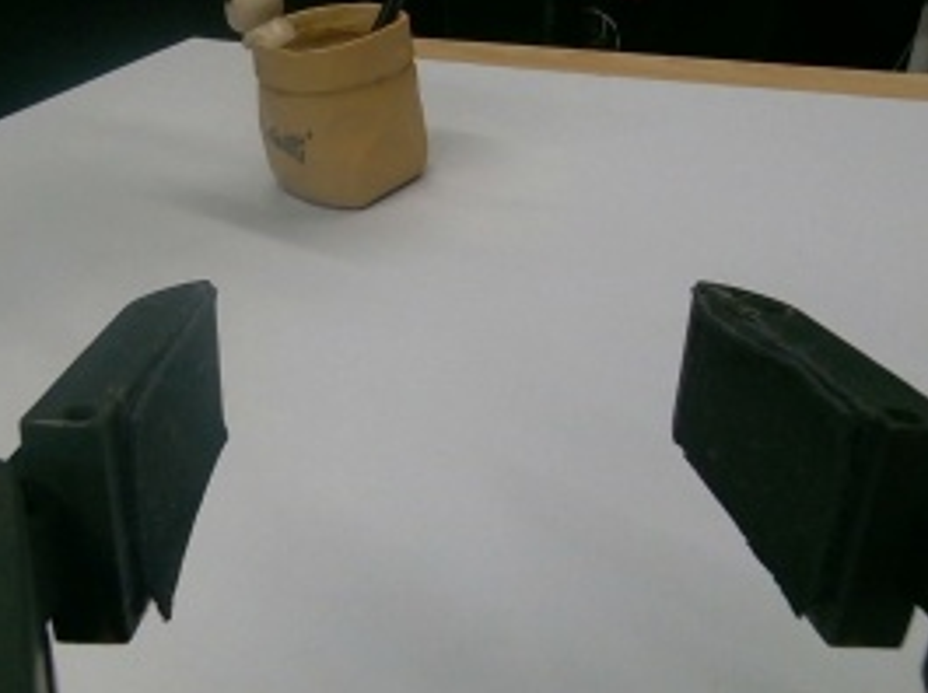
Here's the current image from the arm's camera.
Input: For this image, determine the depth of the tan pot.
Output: 323 mm
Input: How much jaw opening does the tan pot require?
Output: 76 mm
